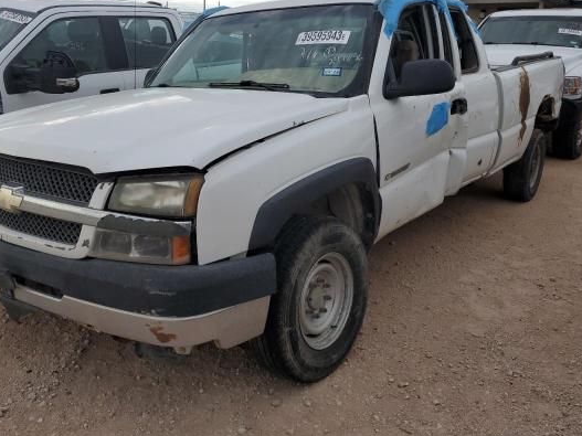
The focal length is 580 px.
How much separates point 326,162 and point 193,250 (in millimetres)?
878

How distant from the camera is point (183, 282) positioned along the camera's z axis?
2158 mm

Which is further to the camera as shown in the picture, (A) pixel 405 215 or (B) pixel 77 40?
(B) pixel 77 40

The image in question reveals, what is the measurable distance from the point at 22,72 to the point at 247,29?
2.30 metres

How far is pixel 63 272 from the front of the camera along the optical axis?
7.47 ft

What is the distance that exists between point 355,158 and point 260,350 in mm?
1075

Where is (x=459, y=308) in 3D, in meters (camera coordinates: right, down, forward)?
(1.10, 0.59, 3.85)

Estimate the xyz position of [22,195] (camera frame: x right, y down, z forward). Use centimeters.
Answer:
(-114, -9, 243)

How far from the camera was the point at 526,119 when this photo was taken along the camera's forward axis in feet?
18.2

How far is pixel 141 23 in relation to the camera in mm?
6127

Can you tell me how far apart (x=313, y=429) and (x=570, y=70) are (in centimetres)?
700

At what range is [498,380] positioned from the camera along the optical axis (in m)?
3.06

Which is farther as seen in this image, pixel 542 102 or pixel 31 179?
pixel 542 102

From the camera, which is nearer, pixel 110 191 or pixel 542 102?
pixel 110 191

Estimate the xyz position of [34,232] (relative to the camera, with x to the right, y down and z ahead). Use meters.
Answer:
(-1.10, 0.06, 2.46)

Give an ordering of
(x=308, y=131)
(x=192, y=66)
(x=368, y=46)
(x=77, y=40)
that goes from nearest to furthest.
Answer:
(x=308, y=131) < (x=368, y=46) < (x=192, y=66) < (x=77, y=40)

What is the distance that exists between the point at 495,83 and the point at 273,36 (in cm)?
210

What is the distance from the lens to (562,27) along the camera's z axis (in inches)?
360

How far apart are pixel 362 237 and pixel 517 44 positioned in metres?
7.10

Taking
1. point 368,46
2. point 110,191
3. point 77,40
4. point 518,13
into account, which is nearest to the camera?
point 110,191

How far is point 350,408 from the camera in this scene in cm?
282

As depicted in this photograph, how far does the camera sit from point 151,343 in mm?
2306

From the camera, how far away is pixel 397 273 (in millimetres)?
4369
